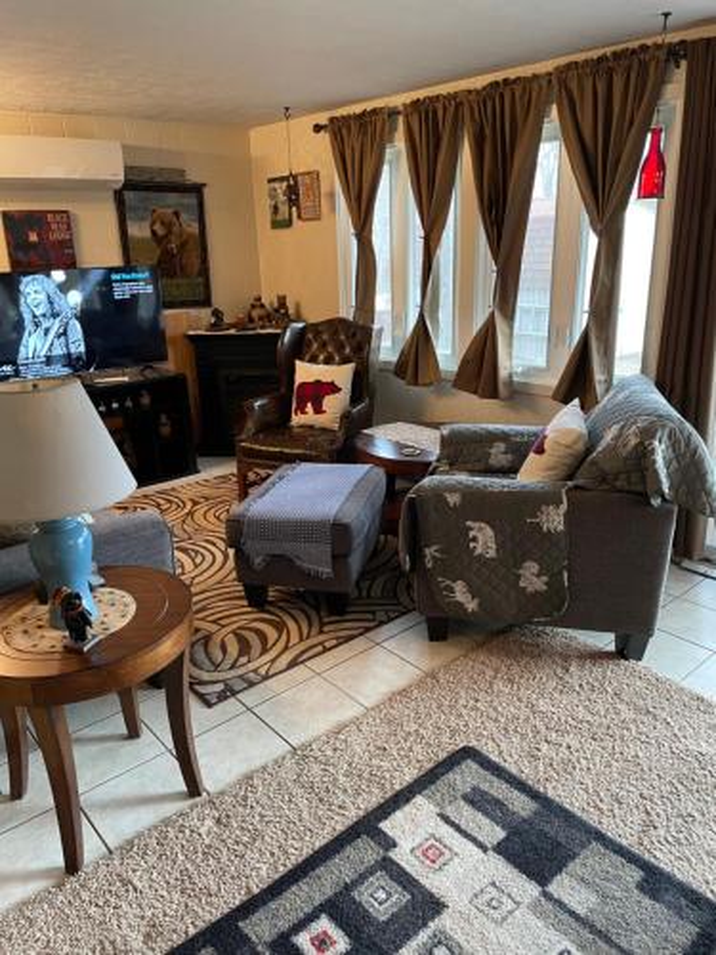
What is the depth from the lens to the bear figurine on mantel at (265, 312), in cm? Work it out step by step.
Opposite edges: (245, 315), (290, 315)
Physical size across the view ≈ 34.0 cm
Size in pixels = 290 - 245 = 45 px
Focal length ≈ 680 px
Distance from the camera = focal length × physical size / size in pixels = 680 × 34.0 / 45 = 513.8 cm
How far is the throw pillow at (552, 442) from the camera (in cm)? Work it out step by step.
Opposite edges: (577, 400), (530, 482)
Physical size across the view ≈ 34.6 cm
Size in pixels = √((577 - 530)² + (482 - 400)²) = 95 px
Distance from the camera = focal length × physical size / size in pixels = 680 × 34.6 / 95 = 247.7 cm
